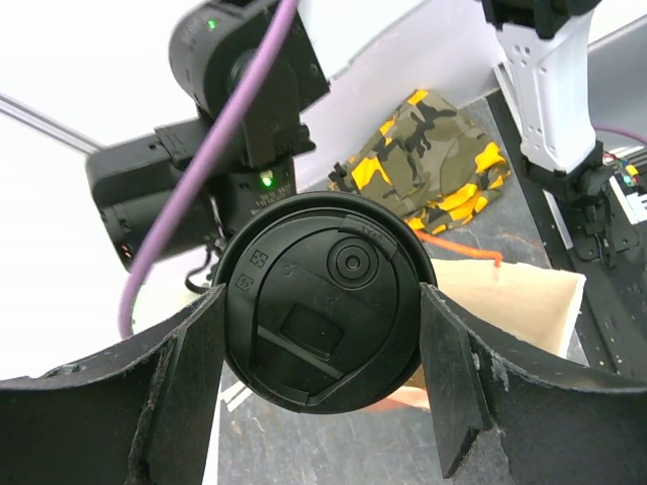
The estimated depth of pixel (x=302, y=363) from the camera is 0.146 metres.
The distance from the camera to pixel (x=349, y=204) comes out to 0.147 metres.
Straight-line distance, pixel (x=618, y=280) to pixel (x=302, y=363): 0.529 metres.
Measured from the camera, the farther of pixel (x=613, y=188) and pixel (x=107, y=303) is pixel (x=107, y=303).
